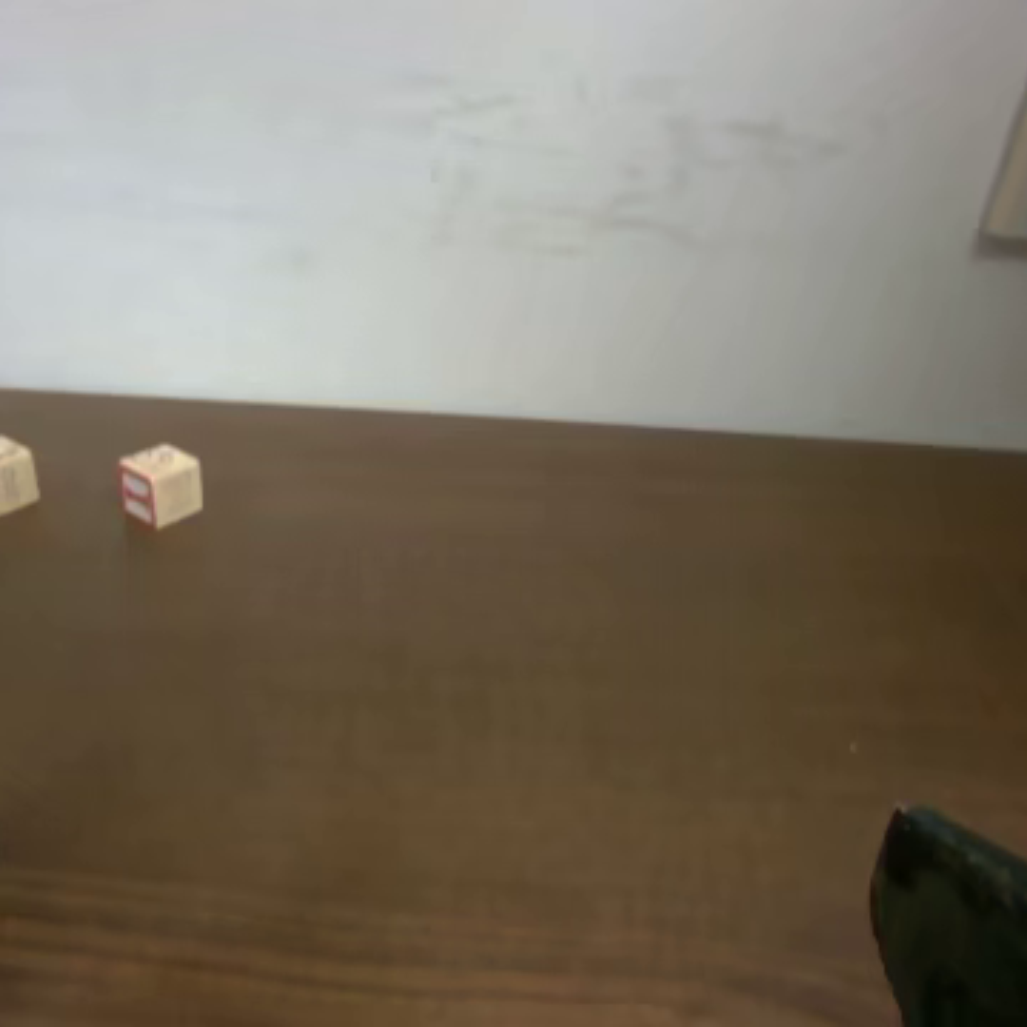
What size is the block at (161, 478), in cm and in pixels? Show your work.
Physical span ≈ 4.2 cm
Opposite edges: (161, 446), (161, 526)
Apparent span = 526 − 446 = 80 px
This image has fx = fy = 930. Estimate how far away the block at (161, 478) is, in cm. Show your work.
Distance = focal length × physical span ÷ apparent span = 930 × 4.2 ÷ 80 = 48.8 cm
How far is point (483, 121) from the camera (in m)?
0.546
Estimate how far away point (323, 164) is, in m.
0.561
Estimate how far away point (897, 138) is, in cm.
54.2
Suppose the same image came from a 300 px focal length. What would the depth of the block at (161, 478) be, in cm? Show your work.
Distance = focal length × physical span ÷ apparent span = 300 × 4.2 ÷ 80 = 15.8 cm
